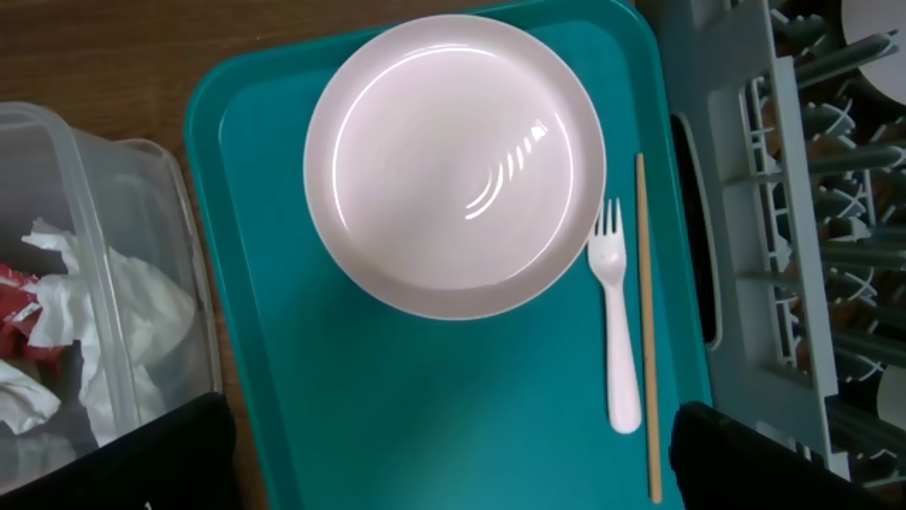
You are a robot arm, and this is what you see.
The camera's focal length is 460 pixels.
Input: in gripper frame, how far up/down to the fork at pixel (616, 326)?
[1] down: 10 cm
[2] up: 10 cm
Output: [1]
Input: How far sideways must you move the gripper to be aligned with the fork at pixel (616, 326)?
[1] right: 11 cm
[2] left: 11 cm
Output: [1]
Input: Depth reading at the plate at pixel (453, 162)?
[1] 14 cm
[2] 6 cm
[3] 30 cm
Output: [3]
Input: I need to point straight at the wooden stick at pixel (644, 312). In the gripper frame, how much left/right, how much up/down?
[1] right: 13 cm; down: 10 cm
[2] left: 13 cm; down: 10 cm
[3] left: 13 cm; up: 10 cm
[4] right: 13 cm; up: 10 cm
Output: [1]
